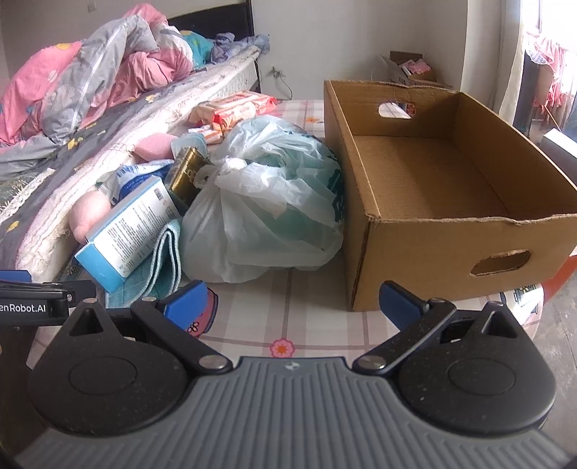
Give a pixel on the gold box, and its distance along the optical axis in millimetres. (186, 173), 325 mm
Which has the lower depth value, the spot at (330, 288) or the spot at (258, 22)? the spot at (330, 288)
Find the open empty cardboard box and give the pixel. (447, 202)
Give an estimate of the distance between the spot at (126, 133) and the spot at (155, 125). about 96 mm
